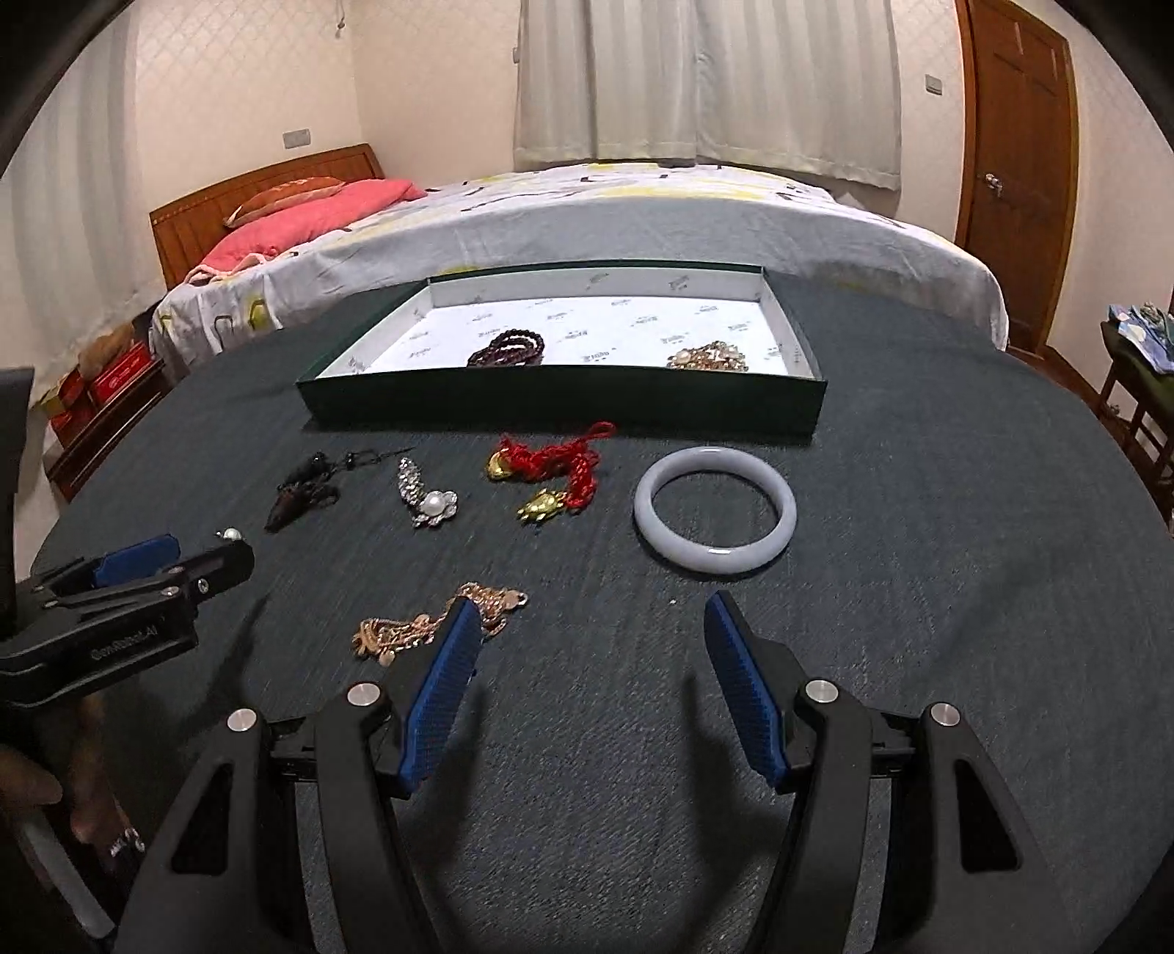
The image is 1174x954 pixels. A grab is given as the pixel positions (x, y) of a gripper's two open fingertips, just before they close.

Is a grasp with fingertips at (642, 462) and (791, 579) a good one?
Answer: Yes

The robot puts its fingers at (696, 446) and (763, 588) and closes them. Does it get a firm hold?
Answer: Yes

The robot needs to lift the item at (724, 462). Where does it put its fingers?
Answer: [[612, 492], [817, 526]]

